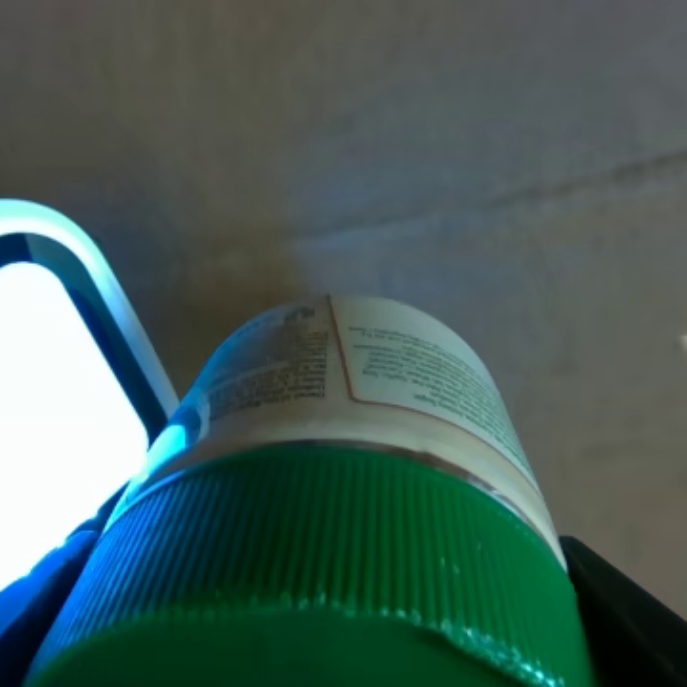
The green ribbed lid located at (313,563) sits 3.7 centimetres from the gripper's fingertips.
